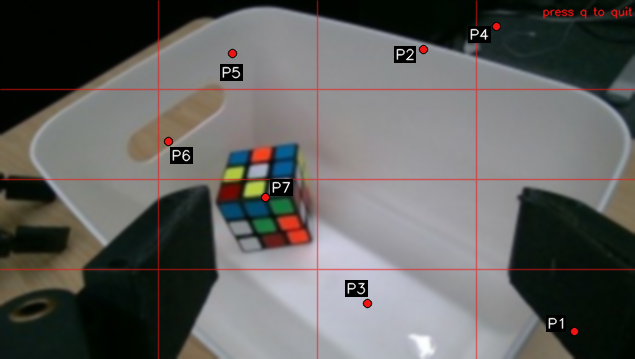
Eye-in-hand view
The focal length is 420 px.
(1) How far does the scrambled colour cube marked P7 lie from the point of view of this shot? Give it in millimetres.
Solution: 292mm
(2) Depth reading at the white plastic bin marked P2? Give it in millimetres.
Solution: 240mm
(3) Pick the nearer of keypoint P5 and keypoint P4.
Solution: keypoint P5
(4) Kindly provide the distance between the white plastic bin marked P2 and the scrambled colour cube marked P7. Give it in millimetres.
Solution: 140mm
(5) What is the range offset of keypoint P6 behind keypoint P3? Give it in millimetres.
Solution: 172mm
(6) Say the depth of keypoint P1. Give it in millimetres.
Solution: 75mm
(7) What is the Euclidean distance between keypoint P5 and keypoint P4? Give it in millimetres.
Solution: 1703mm
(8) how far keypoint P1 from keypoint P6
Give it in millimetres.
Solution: 443mm
